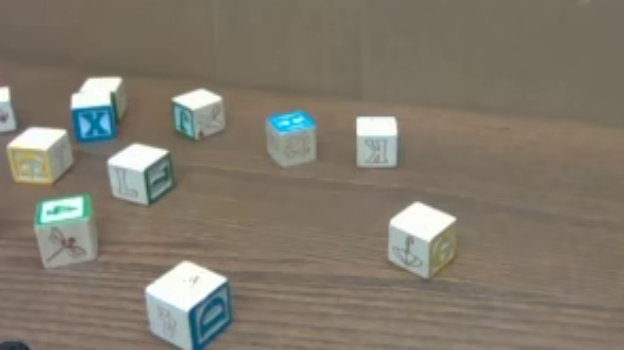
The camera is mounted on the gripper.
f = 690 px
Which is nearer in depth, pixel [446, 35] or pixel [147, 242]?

pixel [147, 242]

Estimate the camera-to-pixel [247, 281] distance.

approximately 416 mm

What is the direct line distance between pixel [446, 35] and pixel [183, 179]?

approximately 258 mm

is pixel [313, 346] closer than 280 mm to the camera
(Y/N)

N

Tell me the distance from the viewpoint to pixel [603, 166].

approximately 520 mm

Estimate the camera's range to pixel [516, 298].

approximately 390 mm

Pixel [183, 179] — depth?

approximately 527 mm

